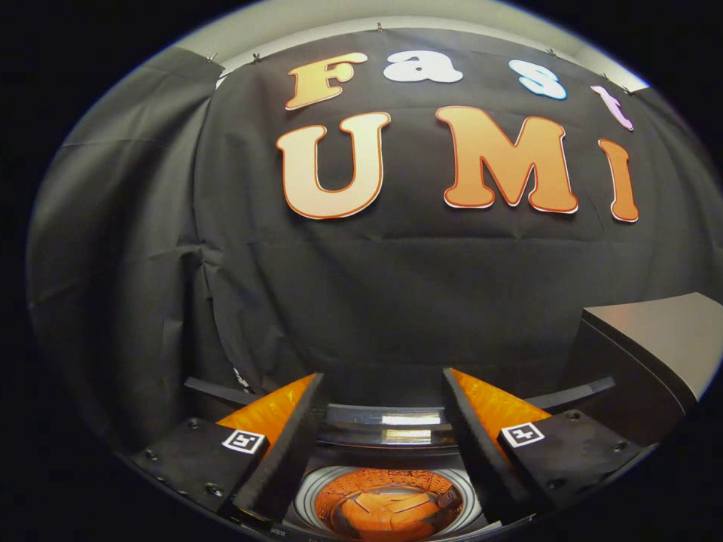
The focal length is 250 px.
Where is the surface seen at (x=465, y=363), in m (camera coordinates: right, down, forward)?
(0.283, 0.293, 0.589)

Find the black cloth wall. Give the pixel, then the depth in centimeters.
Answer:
(382, 286), 61.2 centimeters

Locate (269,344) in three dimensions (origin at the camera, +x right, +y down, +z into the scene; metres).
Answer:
(-0.313, 0.278, 0.760)

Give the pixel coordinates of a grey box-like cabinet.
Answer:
[654, 354]

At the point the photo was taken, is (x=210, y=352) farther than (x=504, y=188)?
Yes

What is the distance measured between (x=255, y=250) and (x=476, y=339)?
696mm

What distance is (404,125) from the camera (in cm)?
51.3

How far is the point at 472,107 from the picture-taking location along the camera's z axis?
1.492 ft

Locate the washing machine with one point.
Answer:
(386, 508)

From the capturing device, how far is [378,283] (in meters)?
0.613

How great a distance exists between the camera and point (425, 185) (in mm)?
531

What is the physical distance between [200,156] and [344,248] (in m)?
0.662

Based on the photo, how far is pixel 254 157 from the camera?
653 mm

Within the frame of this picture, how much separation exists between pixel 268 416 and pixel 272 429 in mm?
12

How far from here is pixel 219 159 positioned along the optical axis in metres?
0.650

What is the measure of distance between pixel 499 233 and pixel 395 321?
364mm

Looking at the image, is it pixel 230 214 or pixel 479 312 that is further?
pixel 230 214

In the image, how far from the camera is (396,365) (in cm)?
64.4

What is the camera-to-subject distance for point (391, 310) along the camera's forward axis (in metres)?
0.618

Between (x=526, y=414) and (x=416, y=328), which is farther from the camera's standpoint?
(x=416, y=328)
